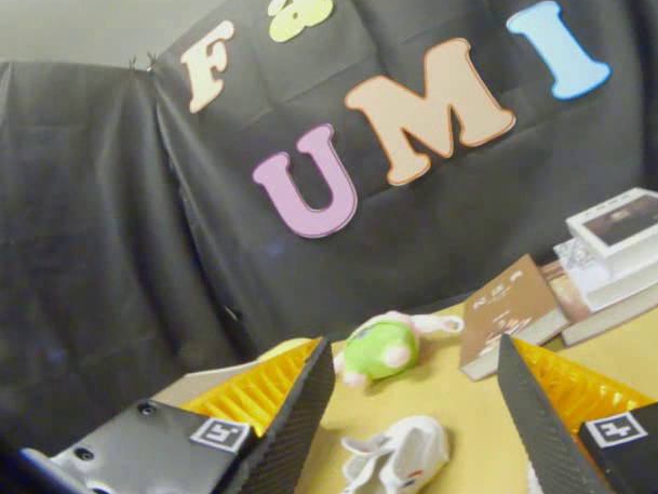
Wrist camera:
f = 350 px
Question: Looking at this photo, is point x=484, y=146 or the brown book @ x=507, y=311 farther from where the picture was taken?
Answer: Point x=484, y=146.

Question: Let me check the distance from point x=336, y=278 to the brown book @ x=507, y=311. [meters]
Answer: 0.631 meters.

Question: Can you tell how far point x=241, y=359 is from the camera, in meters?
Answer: 1.165 meters.

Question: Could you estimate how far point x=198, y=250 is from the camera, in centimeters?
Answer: 122.6 centimeters.

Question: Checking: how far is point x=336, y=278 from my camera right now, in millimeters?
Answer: 1064 millimeters.

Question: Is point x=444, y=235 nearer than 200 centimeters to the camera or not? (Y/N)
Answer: Y.

